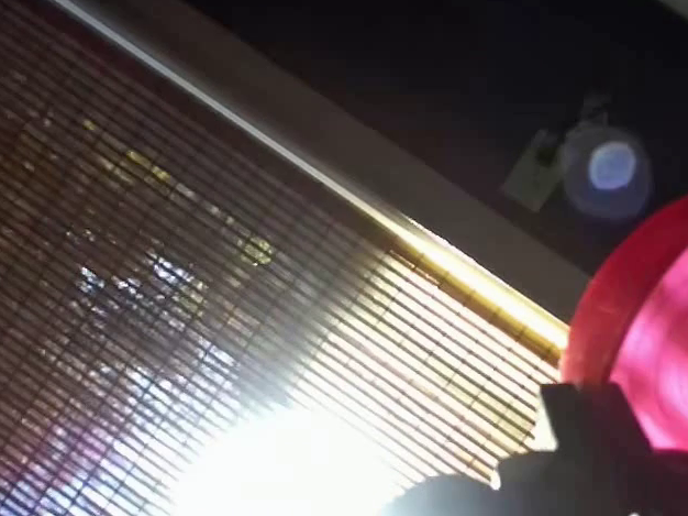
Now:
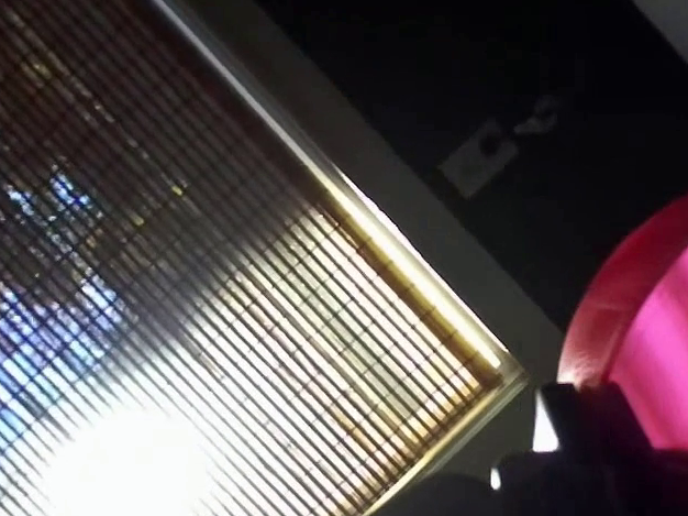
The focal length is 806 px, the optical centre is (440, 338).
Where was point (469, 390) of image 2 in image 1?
hidden
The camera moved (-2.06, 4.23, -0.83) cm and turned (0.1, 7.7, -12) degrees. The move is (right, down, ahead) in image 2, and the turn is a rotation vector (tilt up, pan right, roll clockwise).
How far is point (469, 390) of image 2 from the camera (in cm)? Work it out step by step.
In image 1: hidden, so can't triangulate
Depth by eye ≈ 130.9 cm
